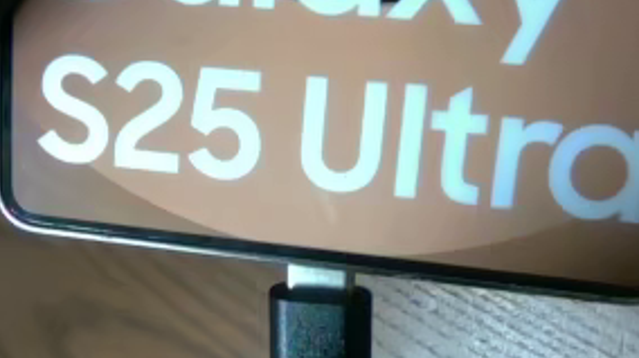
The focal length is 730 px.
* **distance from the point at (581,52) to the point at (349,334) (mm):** 41
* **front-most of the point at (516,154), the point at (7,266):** point at (516,154)
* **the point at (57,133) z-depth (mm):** 80
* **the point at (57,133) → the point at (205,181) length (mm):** 17
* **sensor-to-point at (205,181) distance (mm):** 79
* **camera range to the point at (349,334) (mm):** 87
